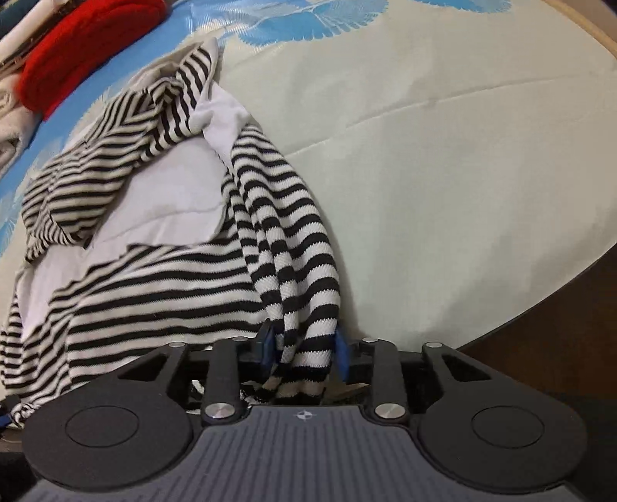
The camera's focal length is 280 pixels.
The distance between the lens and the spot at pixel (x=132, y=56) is 0.527 m.
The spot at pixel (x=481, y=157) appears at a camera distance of 0.205 m.
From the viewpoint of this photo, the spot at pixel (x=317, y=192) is 0.232 m away.
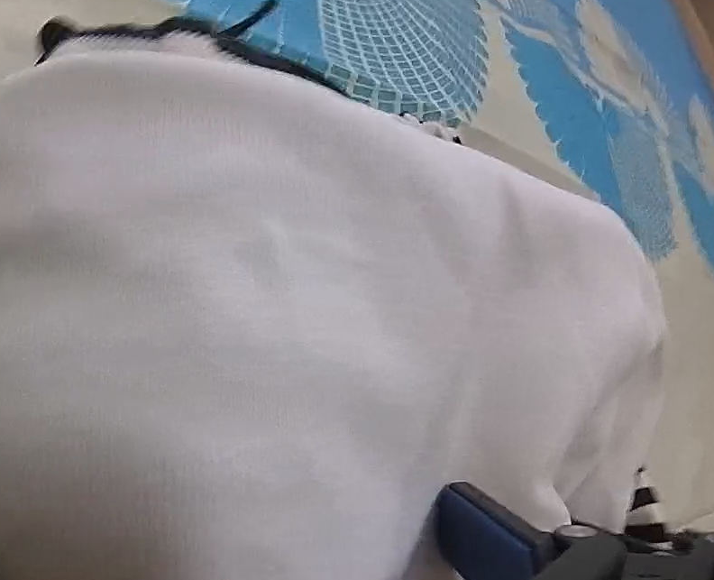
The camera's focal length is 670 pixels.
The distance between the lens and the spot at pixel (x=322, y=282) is 0.132 m.
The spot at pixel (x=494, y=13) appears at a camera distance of 0.437 m.
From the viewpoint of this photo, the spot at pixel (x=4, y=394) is 0.112 m away.
